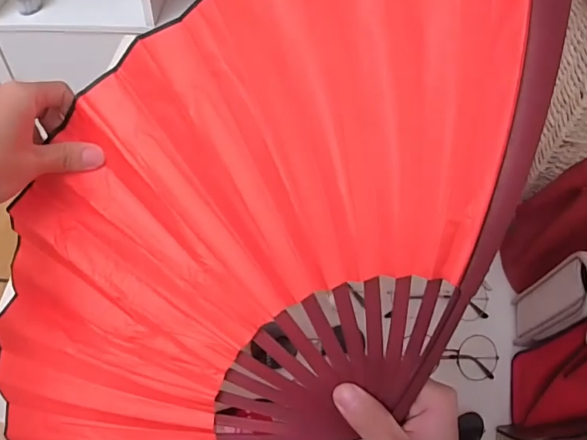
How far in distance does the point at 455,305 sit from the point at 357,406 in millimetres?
82

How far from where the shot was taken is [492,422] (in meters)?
0.471

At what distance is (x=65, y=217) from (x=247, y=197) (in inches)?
5.04

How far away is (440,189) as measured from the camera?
26.4 cm

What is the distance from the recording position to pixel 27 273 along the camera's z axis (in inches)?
12.42

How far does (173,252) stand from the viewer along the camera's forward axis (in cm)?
28.7

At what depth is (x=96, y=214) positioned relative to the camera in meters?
0.291

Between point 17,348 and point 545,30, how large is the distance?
0.438 m

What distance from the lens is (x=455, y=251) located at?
0.865 ft

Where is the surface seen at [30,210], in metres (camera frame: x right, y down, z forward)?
(-0.183, -0.002, 0.295)

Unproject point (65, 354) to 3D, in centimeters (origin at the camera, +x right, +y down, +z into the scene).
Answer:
(-16.1, 10.6, 31.1)

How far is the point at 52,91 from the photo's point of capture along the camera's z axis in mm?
268

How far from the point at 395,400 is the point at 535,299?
316 millimetres

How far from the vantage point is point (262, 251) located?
282 millimetres

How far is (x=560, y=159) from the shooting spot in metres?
0.527

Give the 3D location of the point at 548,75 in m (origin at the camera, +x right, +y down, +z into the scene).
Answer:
(0.160, -0.074, 0.245)

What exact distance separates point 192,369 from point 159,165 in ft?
0.448
